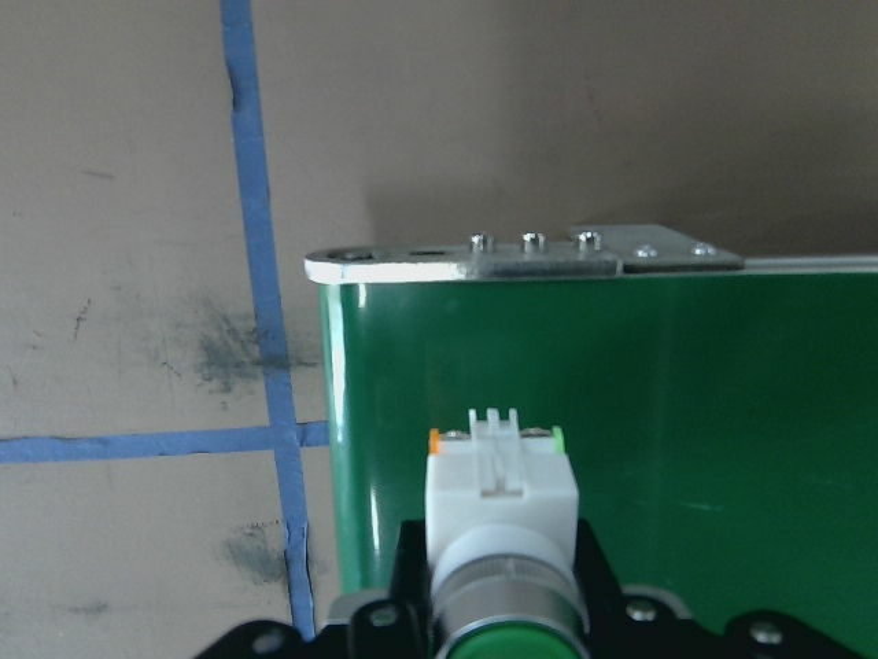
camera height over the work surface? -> Roughly 231 mm
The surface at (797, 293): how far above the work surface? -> Roughly 67 mm
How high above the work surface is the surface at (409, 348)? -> Roughly 69 mm
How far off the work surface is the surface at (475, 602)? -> Roughly 136 mm
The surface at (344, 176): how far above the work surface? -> Roughly 0 mm
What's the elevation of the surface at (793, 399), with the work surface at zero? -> Roughly 67 mm
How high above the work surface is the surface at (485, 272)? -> Roughly 69 mm
